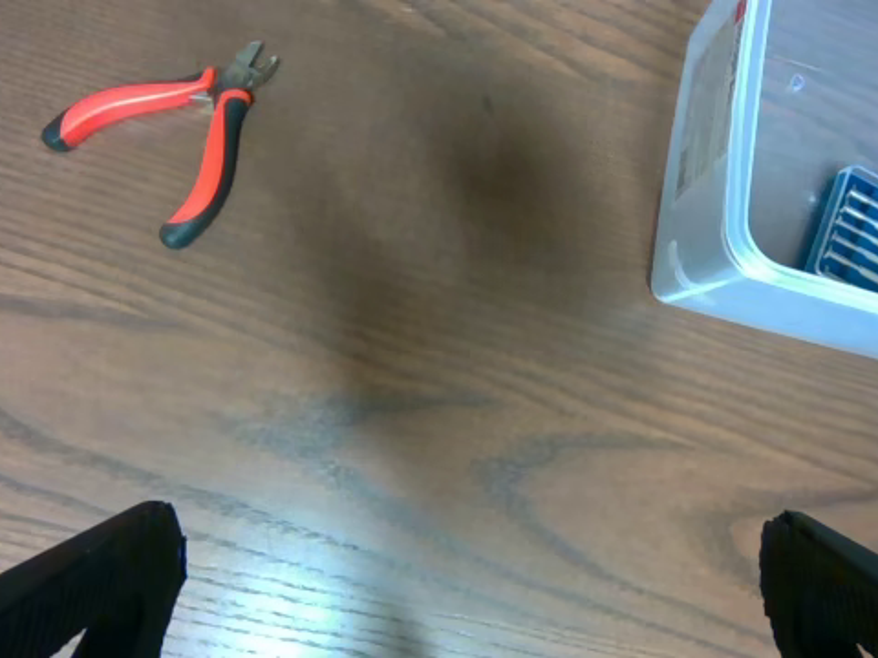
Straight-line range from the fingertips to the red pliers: 0.28 m.
